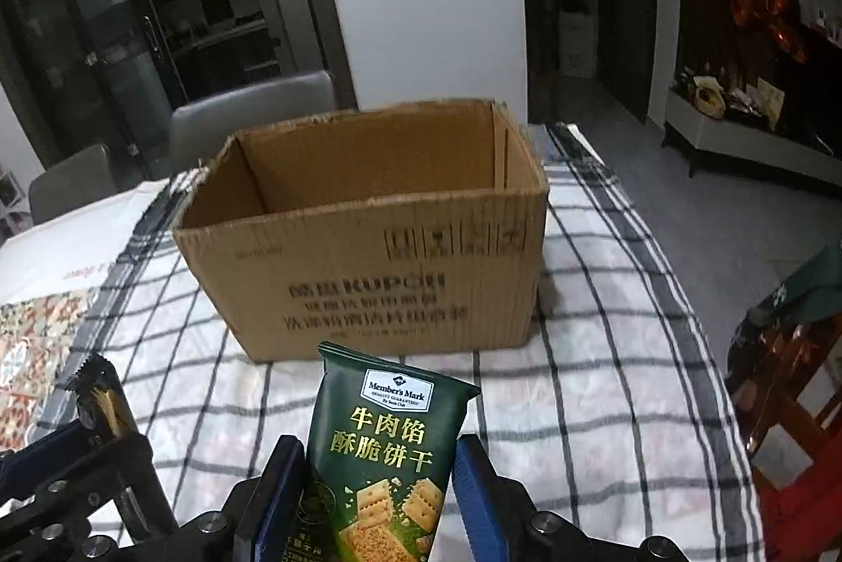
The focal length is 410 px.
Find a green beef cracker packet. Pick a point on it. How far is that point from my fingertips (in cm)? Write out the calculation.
Where the fingertips would meet: at (381, 447), depth ≈ 12.9 cm
Green beef cracker packet: at (379, 475), depth ≈ 11.2 cm
Ahead = object depth - fingertip depth = 11.2 - 12.9 = -1.7 cm
Right of the fingertips ≈ -0.1 cm
Down from the fingertips ≈ 0.4 cm
Total distance = √(ahead² + right² + down²) = √((-1.7)² + (-0.1)² + 0.4²) = 1.7 cm
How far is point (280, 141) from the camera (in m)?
0.321
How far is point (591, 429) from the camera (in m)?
0.260
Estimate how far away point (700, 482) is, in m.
0.212
